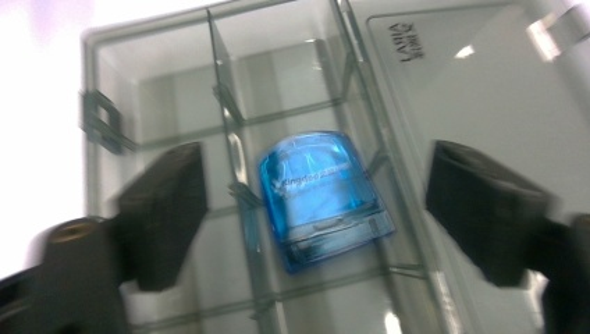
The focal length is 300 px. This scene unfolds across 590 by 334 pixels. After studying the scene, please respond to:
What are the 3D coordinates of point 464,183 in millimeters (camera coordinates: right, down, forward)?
(46, 4, 81)

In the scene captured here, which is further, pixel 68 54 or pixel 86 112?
pixel 68 54

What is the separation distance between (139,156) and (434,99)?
0.568 ft

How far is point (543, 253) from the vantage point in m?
0.070

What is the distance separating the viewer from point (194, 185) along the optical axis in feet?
0.280

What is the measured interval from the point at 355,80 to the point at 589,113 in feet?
0.439

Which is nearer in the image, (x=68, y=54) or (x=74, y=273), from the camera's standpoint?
(x=74, y=273)

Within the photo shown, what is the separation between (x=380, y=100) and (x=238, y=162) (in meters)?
0.083

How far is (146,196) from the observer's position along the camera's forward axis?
68mm

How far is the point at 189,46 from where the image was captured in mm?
198

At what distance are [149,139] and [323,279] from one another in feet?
0.417

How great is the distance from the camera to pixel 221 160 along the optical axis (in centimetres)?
17.3

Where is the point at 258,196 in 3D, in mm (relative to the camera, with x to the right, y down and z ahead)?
(-20, 16, 165)

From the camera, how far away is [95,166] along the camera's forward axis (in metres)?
0.177

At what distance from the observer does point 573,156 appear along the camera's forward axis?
0.530ft

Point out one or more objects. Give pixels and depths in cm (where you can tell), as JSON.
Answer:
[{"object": "blue case", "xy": [322, 198], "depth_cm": 14.0}, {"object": "clear box", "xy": [445, 75]}]

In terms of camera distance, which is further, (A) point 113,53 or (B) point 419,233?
(A) point 113,53

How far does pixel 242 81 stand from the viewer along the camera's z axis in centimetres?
18.8
